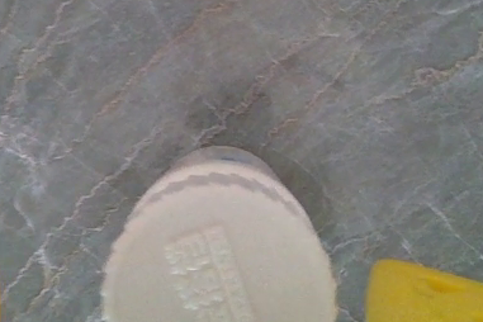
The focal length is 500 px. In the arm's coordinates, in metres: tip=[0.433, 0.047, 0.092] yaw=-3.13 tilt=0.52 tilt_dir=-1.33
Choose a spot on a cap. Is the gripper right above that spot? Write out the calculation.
Cap: pixel (219, 308)
Where the gripper would land: (183, 284)
Gap right in the image: about 0.007 m
Gap up in the image: about -0.002 m
Image right, in the arm's axes = (cos(yaw), sin(yaw)) = (cos(-3.13), sin(-3.13)) = (-1.000, -0.012)
Image up, in the arm's axes = (-sin(yaw), cos(yaw)) = (0.012, -1.000)
Move = gap right * image right + gap up * image up = 0.007 * (-1.000, -0.012) + (-0.002) * (0.012, -1.000) = (-0.007, 0.002) m
Target = tip + move = (0.433, 0.047) + (-0.007, 0.002) = (0.426, 0.049) m
Length of the move = sqrt((-0.007)^2 + 0.002^2) = 0.007 m
Lined up (within 0.02 m)? 0.007 < 0.02, so yes
